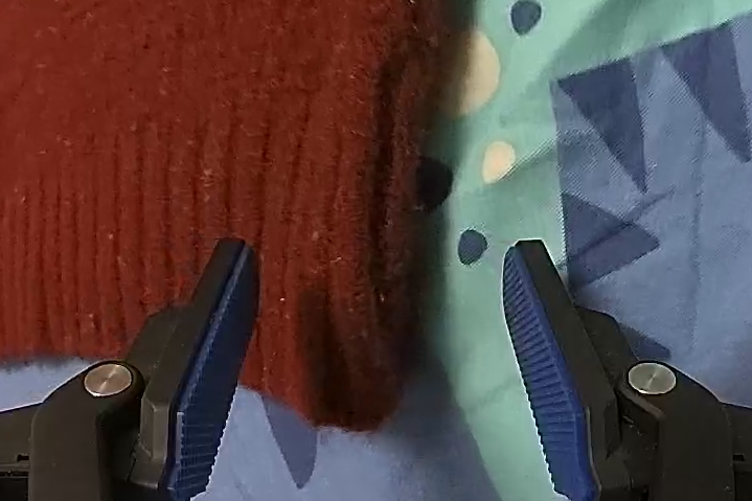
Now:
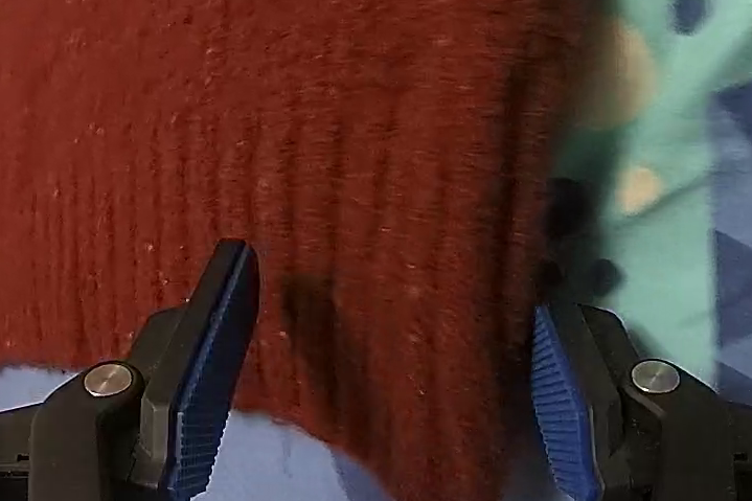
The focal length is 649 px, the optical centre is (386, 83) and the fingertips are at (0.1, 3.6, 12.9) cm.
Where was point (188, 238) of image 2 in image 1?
[143, 225]
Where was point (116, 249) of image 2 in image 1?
[79, 242]
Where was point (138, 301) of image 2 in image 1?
[99, 284]
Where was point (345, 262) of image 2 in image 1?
[269, 227]
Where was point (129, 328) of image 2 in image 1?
[89, 311]
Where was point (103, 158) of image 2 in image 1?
[68, 165]
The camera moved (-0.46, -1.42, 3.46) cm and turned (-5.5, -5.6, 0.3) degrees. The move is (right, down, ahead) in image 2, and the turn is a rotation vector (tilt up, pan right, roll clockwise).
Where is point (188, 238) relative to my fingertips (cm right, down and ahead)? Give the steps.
Same point in image 1: (143, 225)
Lens distortion: large, but it mostly cancels out here
Corrected for the turn = (143, 225) rotated by (5.5, 5.6, -0.3) degrees = (217, 159)
Shift in y = 159 − 238 = -79 px
Pixels from centre = 159 − 83 = 76 px
Depth = (focal length × move down − pixels from centre × move ahead) / shift = (649 × (-1.42) − 76 × 3.46) / (-79) = (-921.58 − 262.96) / (-79) = -1184.54 / (-79) = 15.0 cm
Right of the camera ≈ -4.8 cm
Down from the camera ≈ 3.8 cm
Offset = (right, down, depth) − fingertips = (-4.8, 3.8, 15.0) − (0.1, 3.6, 12.9) = (-4.9, 0.2, 2.1) cm
If I closed now, would that point be between the fingertips? no
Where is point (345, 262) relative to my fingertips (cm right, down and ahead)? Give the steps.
Same point in image 1: (269, 227)
Lens distortion: small
Corrected for the turn = (269, 227) rotated by (5.5, 5.6, -0.3) degrees = (336, 162)
Shift in y = 162 − 262 = -100 px
Pixels from centre = 162 − 83 = 79 px
Depth = (focal length × move down − pixels from centre × move ahead) / shift = (649 × (-1.42) − 79 × 3.46) / (-100) = (-921.58 − 273.34) / (-100) = -1194.92 / (-100) = 11.9 cm
Right of the camera = (x − centre x) × depth / focal length = (345 − 386) × 11.9 / 649 = -0.8 cm
Down from the camera = (y − centre y) × depth / focal length = (262 − 83) × 11.9 / 649 = 3.3 cm
Offset = (right, down, depth) − fingertips = (-0.8, 3.3, 11.9) − (0.1, 3.6, 12.9) = (-0.9, -0.3, -1.0) cm
If I closed now, would that point be between the fingertips? yes
